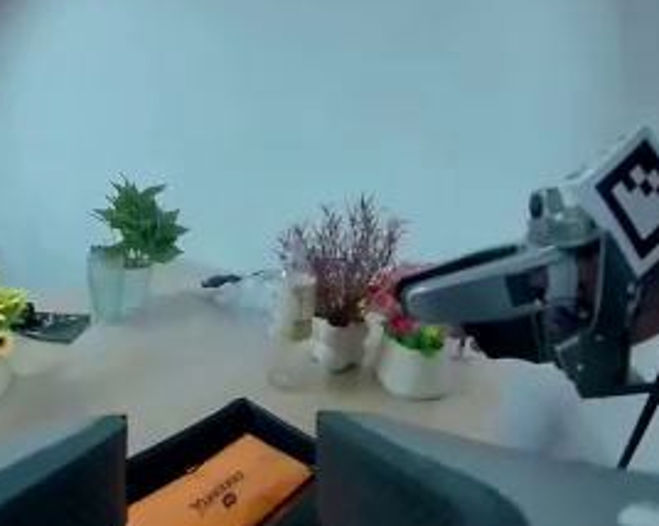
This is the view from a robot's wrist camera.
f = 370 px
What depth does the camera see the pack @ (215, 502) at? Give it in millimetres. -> Estimated at 249 millimetres.
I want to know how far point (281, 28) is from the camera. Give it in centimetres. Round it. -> Looks like 92 centimetres.
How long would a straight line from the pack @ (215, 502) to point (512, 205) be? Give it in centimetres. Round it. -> Around 80 centimetres, point to point.
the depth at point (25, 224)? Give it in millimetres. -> It's 1742 millimetres away.
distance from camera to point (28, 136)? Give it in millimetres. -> Point (28, 136) sits about 1566 millimetres away.
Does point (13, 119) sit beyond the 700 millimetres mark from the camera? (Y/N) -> Y.
